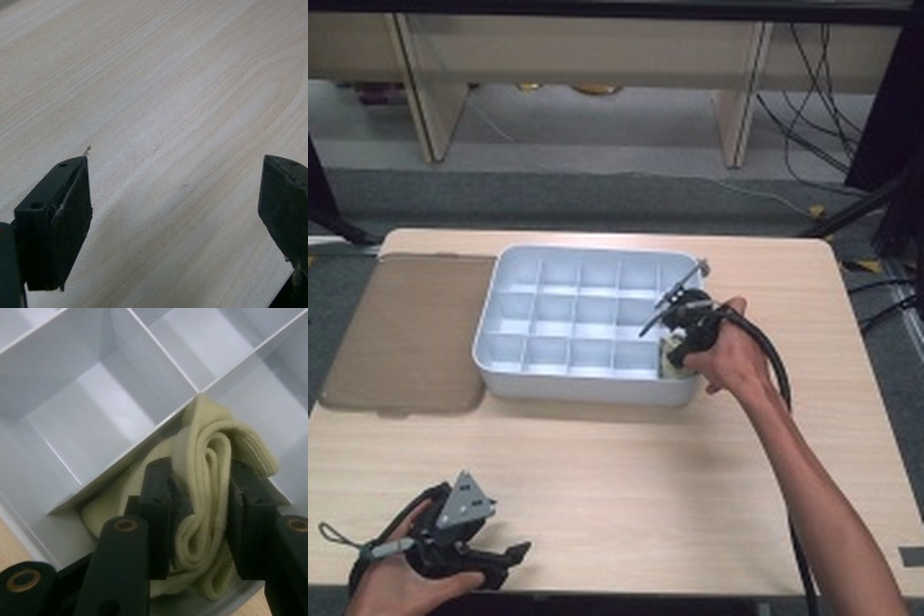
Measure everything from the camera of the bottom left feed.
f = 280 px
direct distance the rolled cream cloth located at [212, 447]–the tray located at [109, 379]: 9.9 cm
d_depth(the tray located at [109, 379], the rolled cream cloth located at [212, 447]): 7.6 cm
measured distance the point at [120, 431] to the point at [153, 566]: 10.2 cm
the point at [197, 548] camera distance: 8.1 cm
the point at [85, 398]-the point at [199, 397] closer to camera: The point at [199, 397]
nearest pick (the point at [153, 566], the point at [68, 390]): The point at [153, 566]
which nearer the point at [120, 431] vs the point at [262, 533]: The point at [262, 533]
